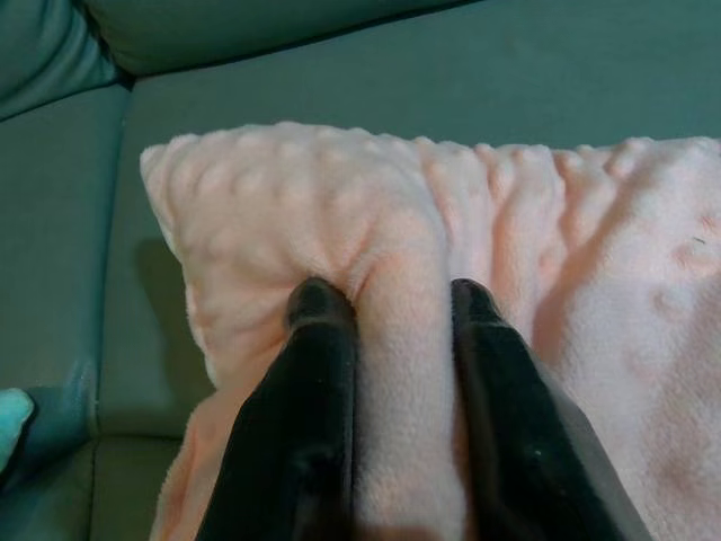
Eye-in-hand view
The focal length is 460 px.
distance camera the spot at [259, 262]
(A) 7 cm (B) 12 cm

B

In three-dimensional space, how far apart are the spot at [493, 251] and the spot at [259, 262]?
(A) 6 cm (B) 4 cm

A

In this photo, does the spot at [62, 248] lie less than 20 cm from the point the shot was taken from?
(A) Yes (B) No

B

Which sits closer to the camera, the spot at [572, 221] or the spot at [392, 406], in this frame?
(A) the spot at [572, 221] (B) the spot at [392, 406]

B

